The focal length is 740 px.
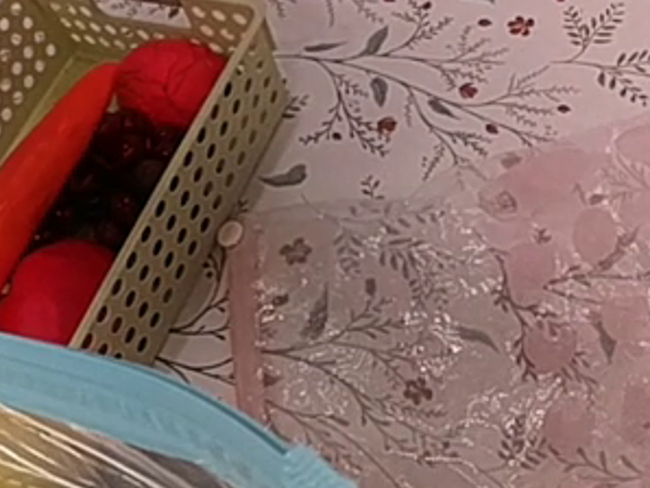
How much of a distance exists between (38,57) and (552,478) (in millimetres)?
430

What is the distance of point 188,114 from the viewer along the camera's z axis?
416 millimetres

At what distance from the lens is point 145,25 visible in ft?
1.48

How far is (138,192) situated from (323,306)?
11.5 cm

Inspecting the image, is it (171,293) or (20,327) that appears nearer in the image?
(20,327)

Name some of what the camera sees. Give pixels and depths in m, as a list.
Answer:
- zipper (66, 391): 0.116 m

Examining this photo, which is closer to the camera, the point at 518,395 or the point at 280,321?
the point at 518,395

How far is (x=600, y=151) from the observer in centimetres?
39.3

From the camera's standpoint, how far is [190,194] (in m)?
0.38

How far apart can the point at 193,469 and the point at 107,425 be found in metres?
0.02

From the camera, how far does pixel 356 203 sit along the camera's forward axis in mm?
416

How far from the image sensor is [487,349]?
36.1 cm

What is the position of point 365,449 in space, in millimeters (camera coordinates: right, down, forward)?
(20, 100, 354)

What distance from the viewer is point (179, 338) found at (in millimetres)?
403

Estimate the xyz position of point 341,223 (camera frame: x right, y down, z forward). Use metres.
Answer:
(0.009, -0.011, 0.413)

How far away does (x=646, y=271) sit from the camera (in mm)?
357

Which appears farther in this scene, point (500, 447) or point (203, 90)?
point (203, 90)

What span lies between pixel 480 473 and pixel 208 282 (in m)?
0.18
